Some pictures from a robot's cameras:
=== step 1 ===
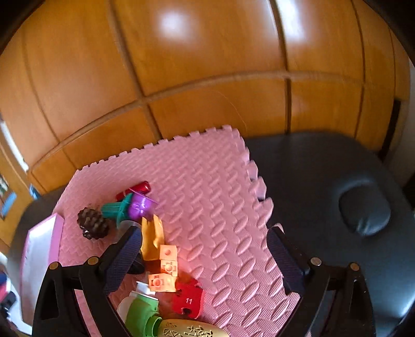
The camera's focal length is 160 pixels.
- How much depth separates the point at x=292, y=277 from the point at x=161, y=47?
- roughly 202 mm
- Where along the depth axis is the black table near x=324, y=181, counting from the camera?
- roughly 251 mm
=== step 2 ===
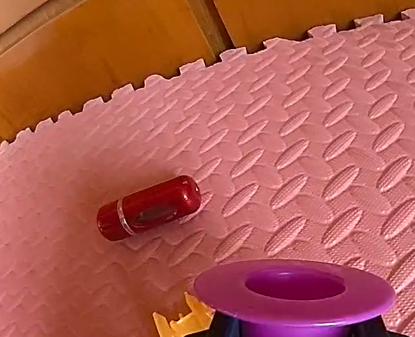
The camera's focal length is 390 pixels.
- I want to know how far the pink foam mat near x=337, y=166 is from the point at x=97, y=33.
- roughly 308 mm
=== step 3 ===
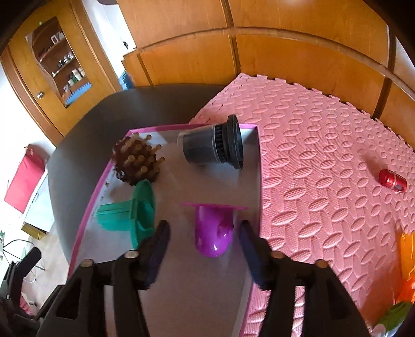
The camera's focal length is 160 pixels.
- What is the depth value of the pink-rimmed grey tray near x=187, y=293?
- roughly 118 mm
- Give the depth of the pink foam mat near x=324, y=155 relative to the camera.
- roughly 168 mm
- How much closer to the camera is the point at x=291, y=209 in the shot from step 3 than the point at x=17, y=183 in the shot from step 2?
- 276 mm
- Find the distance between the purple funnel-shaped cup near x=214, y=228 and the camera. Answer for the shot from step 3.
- roughly 115 mm
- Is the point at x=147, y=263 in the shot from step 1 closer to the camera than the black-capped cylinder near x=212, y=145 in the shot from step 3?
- no
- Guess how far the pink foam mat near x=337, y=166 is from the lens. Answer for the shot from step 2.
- roughly 227 mm
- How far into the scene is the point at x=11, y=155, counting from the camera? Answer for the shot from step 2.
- roughly 489 mm
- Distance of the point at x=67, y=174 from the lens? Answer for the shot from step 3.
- roughly 346 mm
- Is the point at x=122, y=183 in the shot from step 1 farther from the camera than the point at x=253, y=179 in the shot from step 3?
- yes
